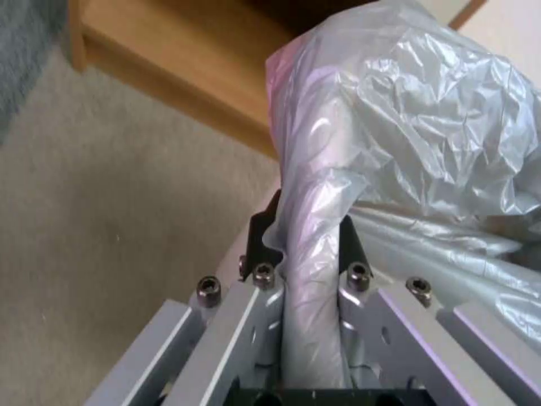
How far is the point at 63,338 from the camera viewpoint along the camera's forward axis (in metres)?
0.288

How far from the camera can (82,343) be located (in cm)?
29.4

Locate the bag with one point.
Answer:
(406,113)

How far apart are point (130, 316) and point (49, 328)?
76mm

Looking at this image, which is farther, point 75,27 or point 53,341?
point 75,27

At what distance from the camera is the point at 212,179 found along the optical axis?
0.433 metres

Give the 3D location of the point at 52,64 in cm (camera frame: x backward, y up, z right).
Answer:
(-36.2, 13.8, -29.2)

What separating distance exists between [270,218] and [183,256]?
278mm

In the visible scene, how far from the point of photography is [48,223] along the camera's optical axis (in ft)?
1.020

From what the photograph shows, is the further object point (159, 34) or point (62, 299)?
point (159, 34)

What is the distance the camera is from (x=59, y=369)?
0.279 meters

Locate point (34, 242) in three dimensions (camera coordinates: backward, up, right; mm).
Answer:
(-299, -33, -261)

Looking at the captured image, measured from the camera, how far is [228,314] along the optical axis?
0.078m

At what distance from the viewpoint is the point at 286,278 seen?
102mm

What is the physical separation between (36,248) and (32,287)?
0.105 feet

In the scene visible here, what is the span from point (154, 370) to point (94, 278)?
0.309 m

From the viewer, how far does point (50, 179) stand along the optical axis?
324 millimetres

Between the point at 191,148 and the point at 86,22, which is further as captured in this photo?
the point at 191,148
